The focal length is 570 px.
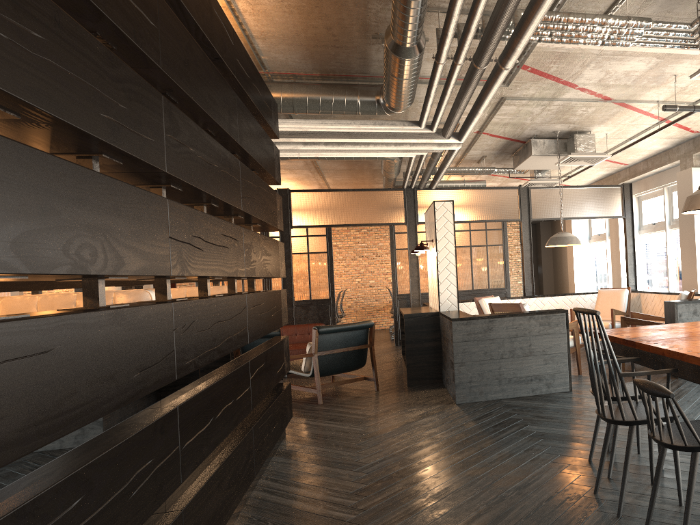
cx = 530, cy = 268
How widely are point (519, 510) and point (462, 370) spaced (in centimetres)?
260

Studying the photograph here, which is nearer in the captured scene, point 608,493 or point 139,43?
point 139,43

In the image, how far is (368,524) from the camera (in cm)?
289

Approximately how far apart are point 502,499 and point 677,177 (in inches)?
274

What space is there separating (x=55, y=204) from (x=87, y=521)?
80 cm

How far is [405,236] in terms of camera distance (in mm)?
10497

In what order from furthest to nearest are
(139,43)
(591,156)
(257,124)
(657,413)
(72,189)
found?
(591,156) > (257,124) > (657,413) > (139,43) > (72,189)

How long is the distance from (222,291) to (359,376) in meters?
2.59

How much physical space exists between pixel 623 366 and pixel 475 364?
6.83ft

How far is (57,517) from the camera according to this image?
132cm

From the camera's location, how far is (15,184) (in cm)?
122

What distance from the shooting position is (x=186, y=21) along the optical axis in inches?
101

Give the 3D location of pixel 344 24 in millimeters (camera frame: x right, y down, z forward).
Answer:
(-1358, -1768, 4132)

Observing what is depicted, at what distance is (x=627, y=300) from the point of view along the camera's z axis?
8703mm

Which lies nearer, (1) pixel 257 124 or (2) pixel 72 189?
(2) pixel 72 189

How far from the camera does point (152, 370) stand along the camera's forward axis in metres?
1.89

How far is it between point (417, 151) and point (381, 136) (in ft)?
2.58

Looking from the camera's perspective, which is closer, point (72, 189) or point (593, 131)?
point (72, 189)

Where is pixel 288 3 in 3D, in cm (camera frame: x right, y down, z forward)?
(-160, -176, 376)

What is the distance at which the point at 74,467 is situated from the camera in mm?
1423

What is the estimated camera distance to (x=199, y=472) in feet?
8.16

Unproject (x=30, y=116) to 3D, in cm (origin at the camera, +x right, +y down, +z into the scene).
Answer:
(-121, -37, 138)

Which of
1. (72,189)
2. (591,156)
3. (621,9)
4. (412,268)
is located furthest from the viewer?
(412,268)
